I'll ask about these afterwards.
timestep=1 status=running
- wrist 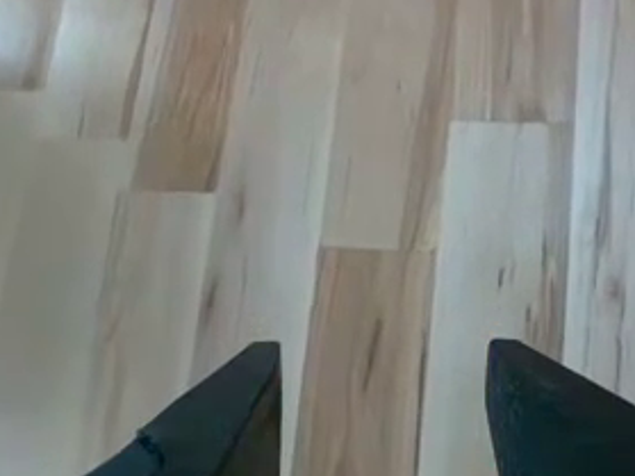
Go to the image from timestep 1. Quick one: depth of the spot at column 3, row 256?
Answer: Somewhere near 12.4 in.
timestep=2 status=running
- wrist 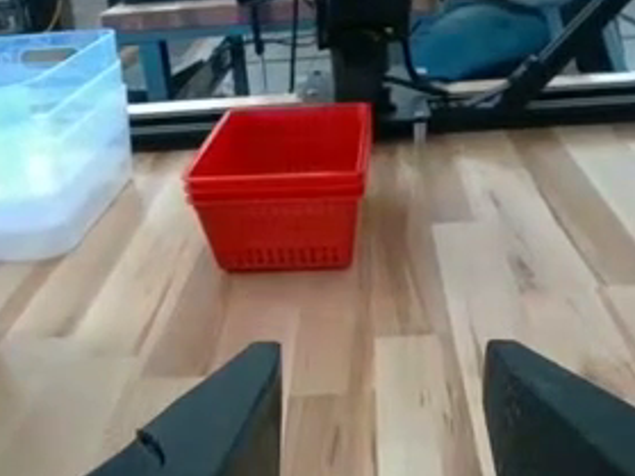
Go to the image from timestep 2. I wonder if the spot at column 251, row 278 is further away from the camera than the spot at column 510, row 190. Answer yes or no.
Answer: No.
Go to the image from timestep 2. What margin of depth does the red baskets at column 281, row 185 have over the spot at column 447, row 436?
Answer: Just about 4.5 in.
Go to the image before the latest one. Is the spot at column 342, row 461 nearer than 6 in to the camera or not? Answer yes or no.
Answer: No.
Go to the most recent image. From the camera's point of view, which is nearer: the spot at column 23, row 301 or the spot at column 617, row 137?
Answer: Should be the spot at column 23, row 301.
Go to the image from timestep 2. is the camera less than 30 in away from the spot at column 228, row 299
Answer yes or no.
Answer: Yes.
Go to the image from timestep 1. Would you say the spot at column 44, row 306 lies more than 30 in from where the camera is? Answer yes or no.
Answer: No.
